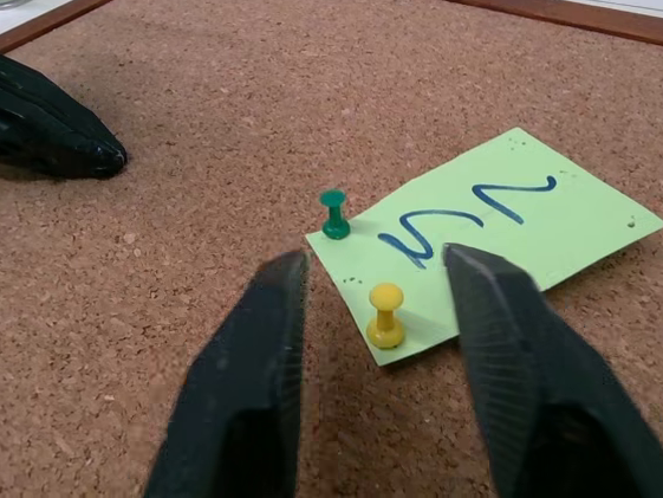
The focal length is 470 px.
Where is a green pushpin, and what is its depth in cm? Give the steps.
Position in the image: (336, 228)
Opposite edges: (333, 189), (337, 239)
Span in pixels = sqrt((337 - 333)**2 + (239 - 189)**2) = 50 px
True span ~ 1.4 cm
Distance = focal length * true span / span in pixels = 470 * 1.4 / 50 = 13.2 cm
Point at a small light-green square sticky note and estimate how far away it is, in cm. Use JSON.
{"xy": [512, 199], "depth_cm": 12.1}
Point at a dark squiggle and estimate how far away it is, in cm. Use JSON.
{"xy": [391, 240], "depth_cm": 11.9}
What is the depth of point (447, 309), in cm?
10.7
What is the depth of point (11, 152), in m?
0.151
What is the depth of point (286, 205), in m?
0.144
